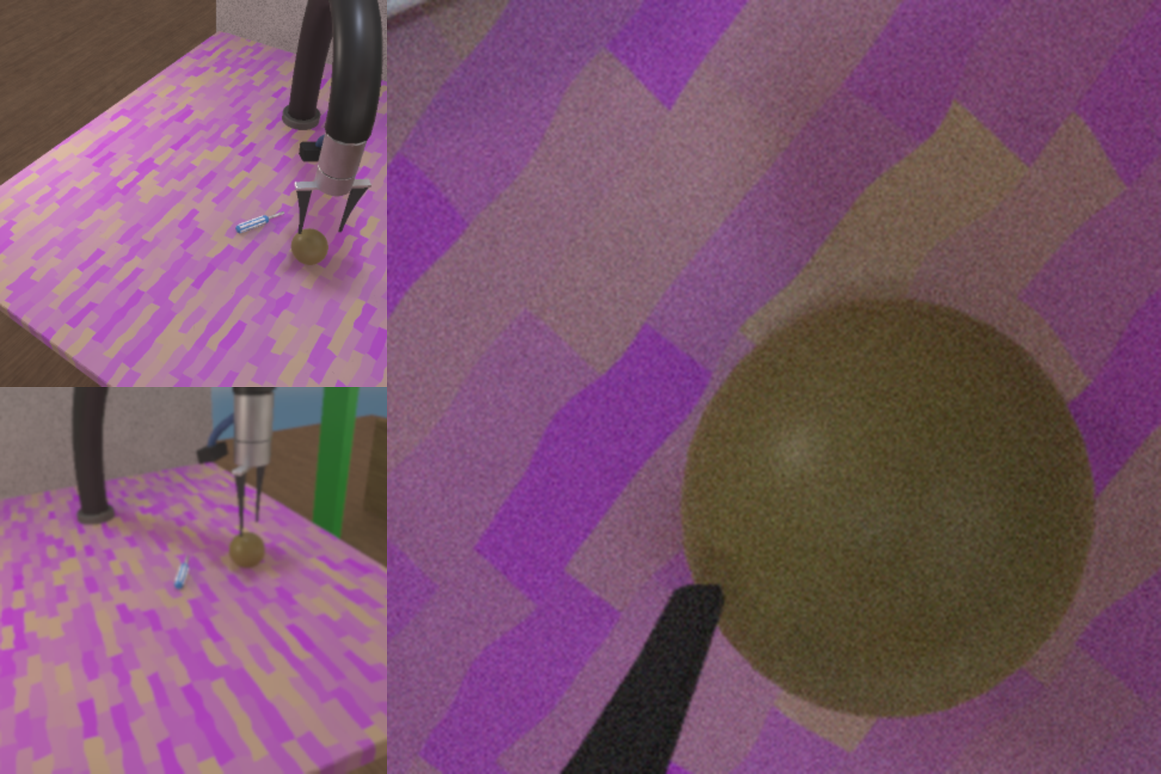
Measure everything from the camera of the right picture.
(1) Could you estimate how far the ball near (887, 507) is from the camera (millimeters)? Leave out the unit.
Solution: 130
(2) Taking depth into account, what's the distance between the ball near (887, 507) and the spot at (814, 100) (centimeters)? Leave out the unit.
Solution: 8.3
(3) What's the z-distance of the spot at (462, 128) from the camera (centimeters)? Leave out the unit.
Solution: 19.1
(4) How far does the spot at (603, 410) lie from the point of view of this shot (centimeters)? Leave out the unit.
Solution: 20.1
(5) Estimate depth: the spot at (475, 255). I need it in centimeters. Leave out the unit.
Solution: 19.7
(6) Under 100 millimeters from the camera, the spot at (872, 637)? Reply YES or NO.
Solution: NO.
